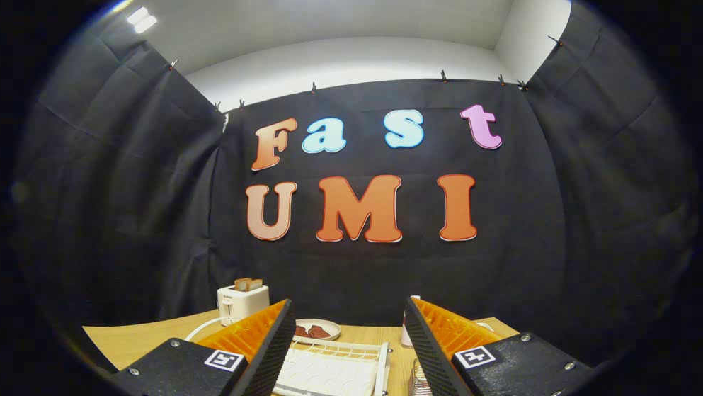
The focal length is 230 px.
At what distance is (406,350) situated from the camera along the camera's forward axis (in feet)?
1.588

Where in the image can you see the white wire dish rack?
(341, 372)

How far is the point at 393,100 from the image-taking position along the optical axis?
1073 millimetres

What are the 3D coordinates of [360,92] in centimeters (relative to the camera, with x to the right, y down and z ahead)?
(5.1, -65.4, 113.4)

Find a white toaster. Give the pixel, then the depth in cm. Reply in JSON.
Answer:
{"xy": [242, 300], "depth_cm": 57.6}

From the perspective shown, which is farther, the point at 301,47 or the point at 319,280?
the point at 301,47

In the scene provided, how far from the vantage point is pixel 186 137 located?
0.962 meters

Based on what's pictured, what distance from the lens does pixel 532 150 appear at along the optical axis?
830 mm

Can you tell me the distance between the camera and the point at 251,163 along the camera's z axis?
1.129 metres

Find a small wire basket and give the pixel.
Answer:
(419, 383)

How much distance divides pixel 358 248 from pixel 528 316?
826mm

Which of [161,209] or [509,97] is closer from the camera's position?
[161,209]

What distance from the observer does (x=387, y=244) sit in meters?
0.858

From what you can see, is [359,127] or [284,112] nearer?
[359,127]

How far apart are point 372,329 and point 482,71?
1.777m

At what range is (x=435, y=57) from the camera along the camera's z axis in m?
1.265

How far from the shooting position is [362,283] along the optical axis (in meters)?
0.831

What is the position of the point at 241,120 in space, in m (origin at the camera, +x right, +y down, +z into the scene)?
(-0.677, -0.559, 1.244)

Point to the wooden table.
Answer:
[129, 341]

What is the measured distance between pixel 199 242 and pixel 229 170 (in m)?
0.468

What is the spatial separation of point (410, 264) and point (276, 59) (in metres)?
1.977
